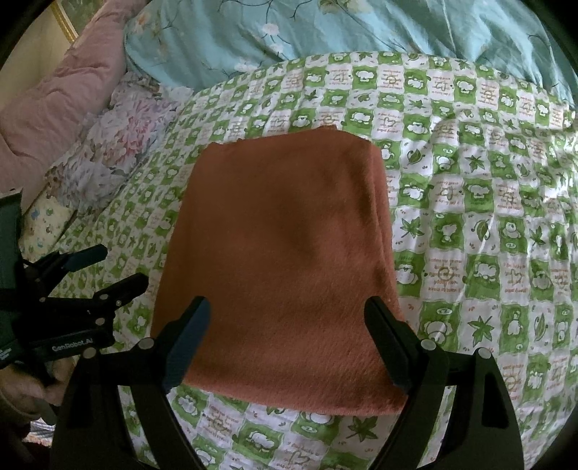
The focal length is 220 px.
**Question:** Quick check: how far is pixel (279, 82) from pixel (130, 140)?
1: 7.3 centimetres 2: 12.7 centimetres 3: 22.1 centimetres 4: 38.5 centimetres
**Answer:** 4: 38.5 centimetres

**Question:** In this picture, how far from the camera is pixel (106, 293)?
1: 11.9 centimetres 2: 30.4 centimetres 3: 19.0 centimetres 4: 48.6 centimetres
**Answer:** 1: 11.9 centimetres

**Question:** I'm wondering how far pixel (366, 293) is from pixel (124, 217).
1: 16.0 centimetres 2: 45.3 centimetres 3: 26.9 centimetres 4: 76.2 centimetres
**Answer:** 2: 45.3 centimetres

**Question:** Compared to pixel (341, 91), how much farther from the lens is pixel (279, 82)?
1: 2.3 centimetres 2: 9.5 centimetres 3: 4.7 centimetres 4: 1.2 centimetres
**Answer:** 3: 4.7 centimetres

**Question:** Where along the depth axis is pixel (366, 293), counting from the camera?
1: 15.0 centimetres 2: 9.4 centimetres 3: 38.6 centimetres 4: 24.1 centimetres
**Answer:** 1: 15.0 centimetres

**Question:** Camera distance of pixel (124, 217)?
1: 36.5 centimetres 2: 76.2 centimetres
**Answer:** 1: 36.5 centimetres

